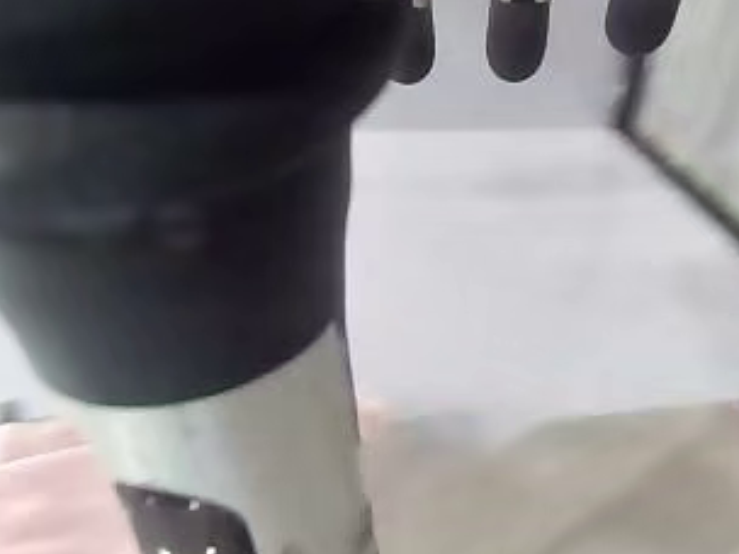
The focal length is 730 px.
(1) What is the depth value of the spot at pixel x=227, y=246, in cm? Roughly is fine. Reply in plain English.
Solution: The depth of the spot at pixel x=227, y=246 is 5 centimeters.
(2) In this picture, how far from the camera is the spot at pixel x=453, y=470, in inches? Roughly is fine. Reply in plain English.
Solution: The distance from the camera to the spot at pixel x=453, y=470 is 6 inches.
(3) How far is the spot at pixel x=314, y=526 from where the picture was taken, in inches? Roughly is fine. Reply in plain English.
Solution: The spot at pixel x=314, y=526 lies at roughly 3 inches from the camera.
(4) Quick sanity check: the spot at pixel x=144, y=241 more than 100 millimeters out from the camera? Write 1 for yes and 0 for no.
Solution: 0
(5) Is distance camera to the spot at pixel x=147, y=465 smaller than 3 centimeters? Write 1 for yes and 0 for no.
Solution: 0
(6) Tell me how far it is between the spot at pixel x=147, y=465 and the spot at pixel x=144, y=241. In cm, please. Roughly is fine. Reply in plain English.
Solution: The spot at pixel x=144, y=241 lies at a distance from the spot at pixel x=147, y=465 of about 2 centimeters.
